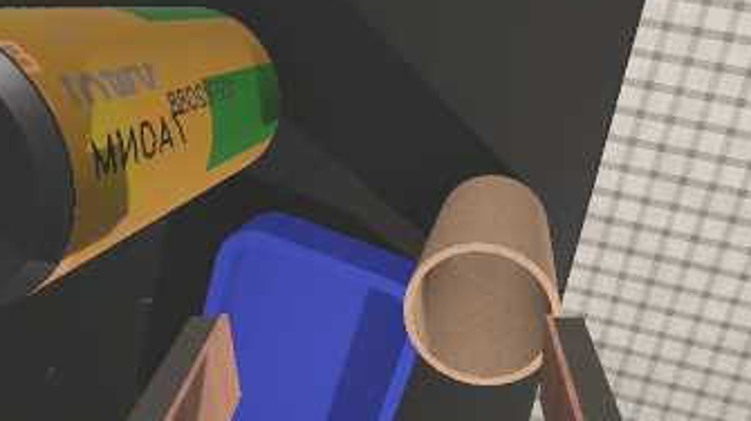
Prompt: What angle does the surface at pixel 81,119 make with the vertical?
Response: 0 deg.

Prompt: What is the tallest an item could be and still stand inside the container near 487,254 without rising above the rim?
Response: 6.5 centimeters.

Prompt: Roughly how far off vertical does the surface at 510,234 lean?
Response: 1 deg.

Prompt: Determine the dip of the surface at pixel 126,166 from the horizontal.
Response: 90 deg.

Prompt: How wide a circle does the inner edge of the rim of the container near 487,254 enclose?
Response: 3.9 centimeters.

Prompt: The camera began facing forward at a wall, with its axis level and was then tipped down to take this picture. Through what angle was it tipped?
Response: 67 deg.

